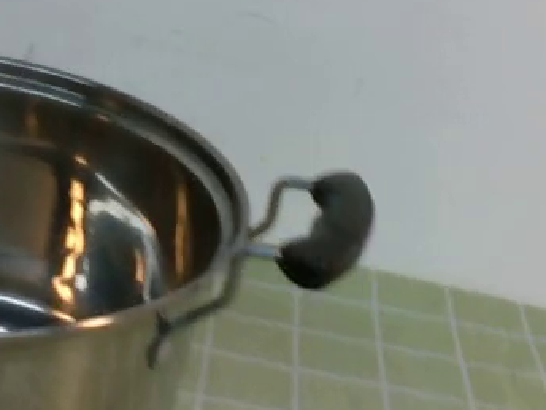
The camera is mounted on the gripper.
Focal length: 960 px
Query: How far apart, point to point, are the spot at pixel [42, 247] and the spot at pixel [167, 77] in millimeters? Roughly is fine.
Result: 140 millimetres
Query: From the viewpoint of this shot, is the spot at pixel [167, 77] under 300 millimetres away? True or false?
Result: False
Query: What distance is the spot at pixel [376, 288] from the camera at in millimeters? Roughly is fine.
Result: 590 millimetres
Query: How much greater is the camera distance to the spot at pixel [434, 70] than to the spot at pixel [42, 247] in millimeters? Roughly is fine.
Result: 78 millimetres
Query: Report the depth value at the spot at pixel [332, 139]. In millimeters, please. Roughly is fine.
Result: 575 millimetres
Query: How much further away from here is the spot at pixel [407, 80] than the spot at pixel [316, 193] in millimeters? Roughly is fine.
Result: 213 millimetres
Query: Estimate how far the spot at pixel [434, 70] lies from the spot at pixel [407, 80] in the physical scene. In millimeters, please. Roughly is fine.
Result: 16 millimetres
